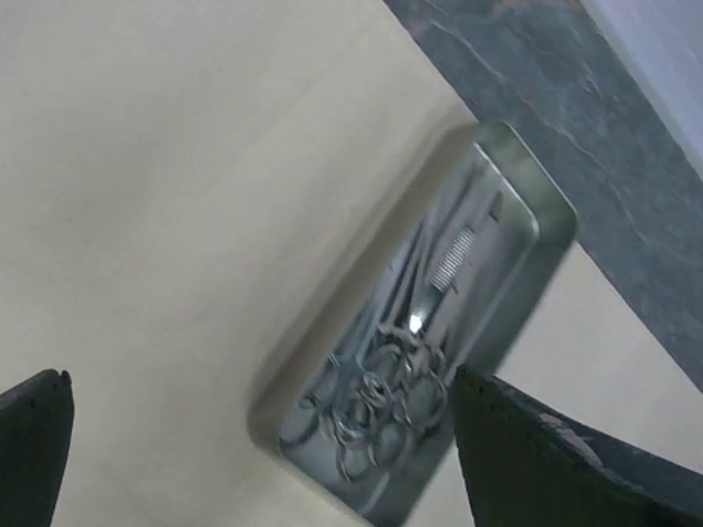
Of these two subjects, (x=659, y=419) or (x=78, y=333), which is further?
(x=659, y=419)

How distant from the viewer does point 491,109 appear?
38.5 cm

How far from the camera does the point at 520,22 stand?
1.306 feet

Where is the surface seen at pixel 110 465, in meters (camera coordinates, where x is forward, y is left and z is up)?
(0.257, 0.099, -0.083)

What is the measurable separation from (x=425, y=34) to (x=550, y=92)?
0.317ft

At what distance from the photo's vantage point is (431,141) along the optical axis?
0.355 metres

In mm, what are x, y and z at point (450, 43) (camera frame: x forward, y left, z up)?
(368, -51, 117)

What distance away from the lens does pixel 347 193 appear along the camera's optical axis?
0.325m

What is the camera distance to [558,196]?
15.38 inches

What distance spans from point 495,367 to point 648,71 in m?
0.246

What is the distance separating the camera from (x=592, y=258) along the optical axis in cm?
43.1

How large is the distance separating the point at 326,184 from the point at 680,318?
0.983 ft

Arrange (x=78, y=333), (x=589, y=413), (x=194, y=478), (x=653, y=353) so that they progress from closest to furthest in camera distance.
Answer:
(x=78, y=333) < (x=194, y=478) < (x=589, y=413) < (x=653, y=353)

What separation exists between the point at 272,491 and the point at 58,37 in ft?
0.706

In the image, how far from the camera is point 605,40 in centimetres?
44.1

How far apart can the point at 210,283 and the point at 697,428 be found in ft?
1.245

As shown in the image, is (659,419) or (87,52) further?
(659,419)

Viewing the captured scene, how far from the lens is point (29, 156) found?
0.242m

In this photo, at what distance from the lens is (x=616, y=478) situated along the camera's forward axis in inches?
3.48

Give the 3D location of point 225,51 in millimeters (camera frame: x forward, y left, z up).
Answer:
(290, 56, 93)

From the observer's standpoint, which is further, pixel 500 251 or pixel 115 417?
pixel 500 251

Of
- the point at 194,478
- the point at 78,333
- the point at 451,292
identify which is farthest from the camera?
the point at 451,292

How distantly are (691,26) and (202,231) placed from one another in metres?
0.338
